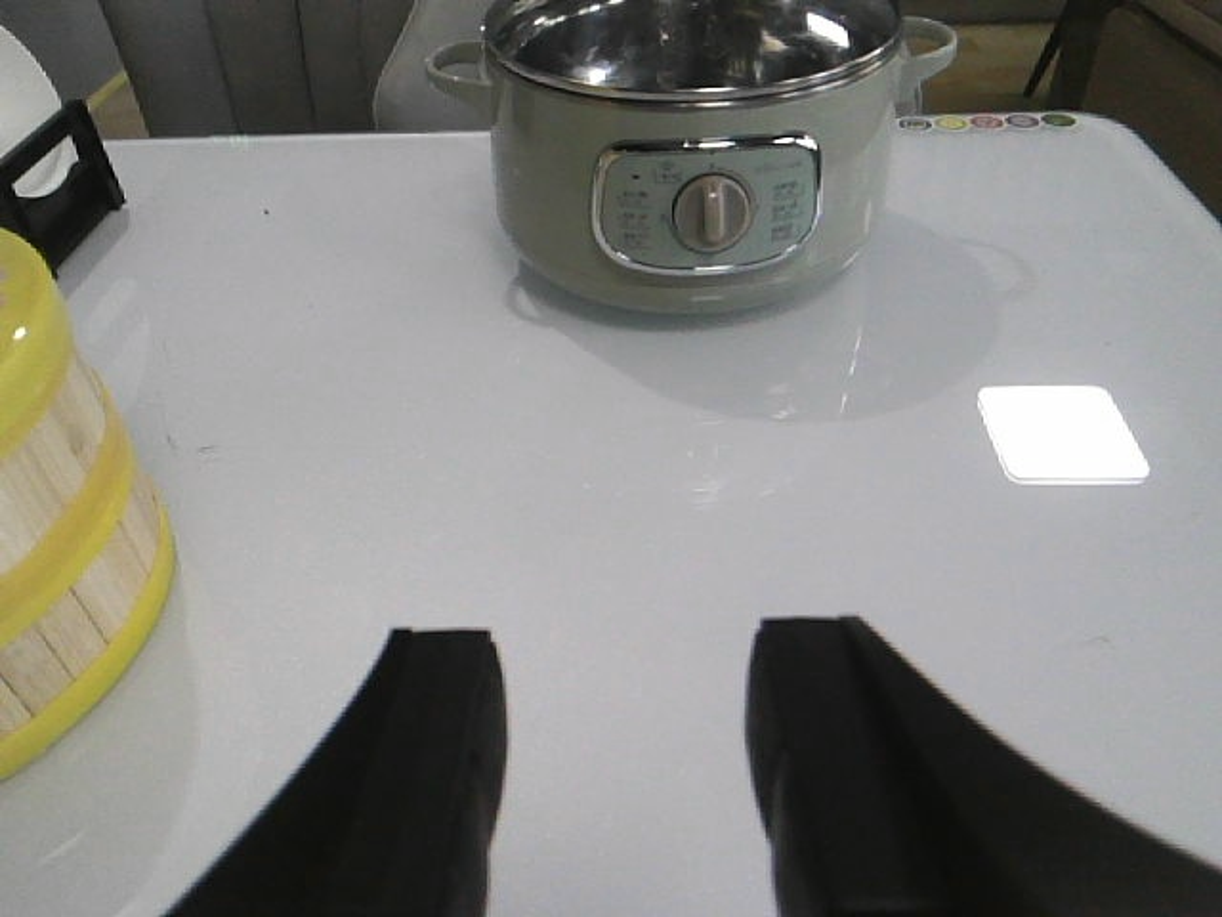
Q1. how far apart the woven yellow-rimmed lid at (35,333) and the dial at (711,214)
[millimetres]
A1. 305 millimetres.

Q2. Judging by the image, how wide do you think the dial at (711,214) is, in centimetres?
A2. 4 centimetres.

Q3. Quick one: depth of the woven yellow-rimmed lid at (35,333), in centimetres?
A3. 33 centimetres.

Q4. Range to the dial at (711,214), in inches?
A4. 19 inches.

